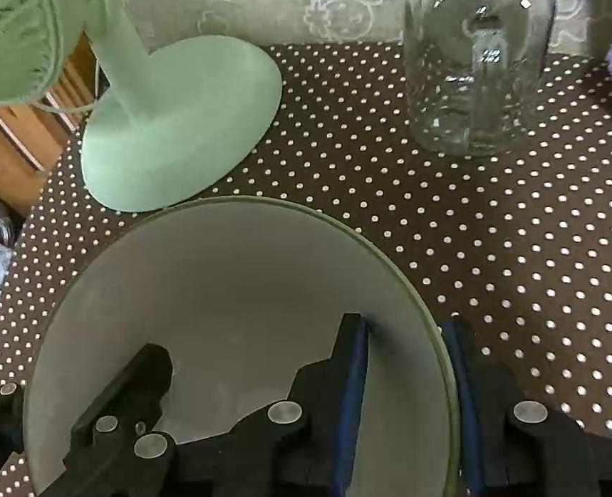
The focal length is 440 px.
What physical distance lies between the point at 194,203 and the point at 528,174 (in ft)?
0.62

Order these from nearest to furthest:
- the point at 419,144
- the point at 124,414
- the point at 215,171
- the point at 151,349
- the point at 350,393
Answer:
the point at 350,393
the point at 124,414
the point at 151,349
the point at 419,144
the point at 215,171

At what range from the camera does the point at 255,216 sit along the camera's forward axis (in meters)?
0.13

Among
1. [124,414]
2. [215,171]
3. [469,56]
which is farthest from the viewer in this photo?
[215,171]

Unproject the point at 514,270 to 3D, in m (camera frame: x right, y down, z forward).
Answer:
(0.105, 0.012, 0.205)

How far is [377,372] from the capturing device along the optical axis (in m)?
0.12

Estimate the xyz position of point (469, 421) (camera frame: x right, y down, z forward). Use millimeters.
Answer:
(32, 36, 80)

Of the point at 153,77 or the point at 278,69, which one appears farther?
the point at 278,69

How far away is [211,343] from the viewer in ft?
0.52

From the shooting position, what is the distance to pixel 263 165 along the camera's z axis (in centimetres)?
27.7

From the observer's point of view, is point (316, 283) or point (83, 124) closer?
point (316, 283)

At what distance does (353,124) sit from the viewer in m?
0.28

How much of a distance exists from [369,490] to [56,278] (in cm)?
25.6

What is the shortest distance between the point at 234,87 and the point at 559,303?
24.9cm

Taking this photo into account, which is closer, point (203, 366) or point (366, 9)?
point (203, 366)

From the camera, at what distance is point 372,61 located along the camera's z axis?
0.30m

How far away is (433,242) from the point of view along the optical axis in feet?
0.74

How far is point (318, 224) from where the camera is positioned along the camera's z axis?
124 mm

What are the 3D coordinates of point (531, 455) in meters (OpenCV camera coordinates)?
(0.039, 0.039, 0.066)

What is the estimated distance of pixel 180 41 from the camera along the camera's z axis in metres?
0.34

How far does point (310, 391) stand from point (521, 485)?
48 millimetres

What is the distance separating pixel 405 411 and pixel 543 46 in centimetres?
17.0

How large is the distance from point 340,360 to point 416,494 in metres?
0.04
